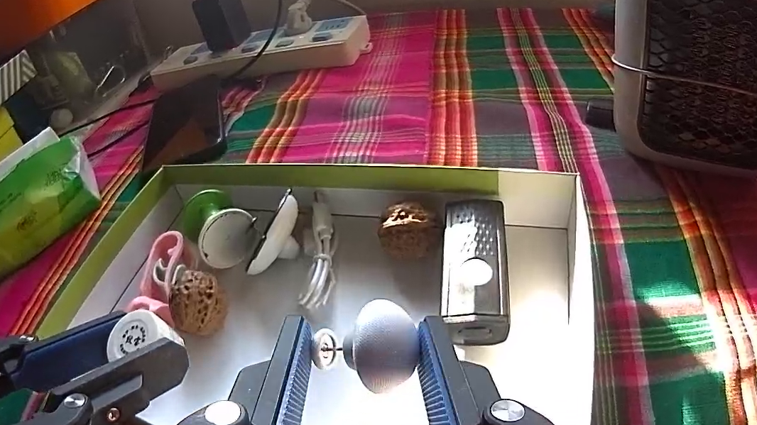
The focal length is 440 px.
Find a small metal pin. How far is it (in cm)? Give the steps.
Pixel: (380, 355)
Opposite edges: (358, 315), (409, 377)
Size in pixels = sqrt((409 - 358)^2 + (377 - 315)^2) = 80 px
Real size ≈ 2.1 cm
Distance = focal length * real size / size in pixels = 440 * 2.1 / 80 = 11.6 cm
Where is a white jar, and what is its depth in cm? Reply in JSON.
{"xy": [135, 338], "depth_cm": 14.3}
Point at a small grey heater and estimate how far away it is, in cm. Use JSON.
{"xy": [711, 56], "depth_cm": 15.6}
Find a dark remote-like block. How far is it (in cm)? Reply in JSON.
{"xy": [473, 269], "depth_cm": 16.9}
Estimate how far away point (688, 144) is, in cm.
19.1
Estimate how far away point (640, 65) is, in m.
0.183
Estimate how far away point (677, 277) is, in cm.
16.6
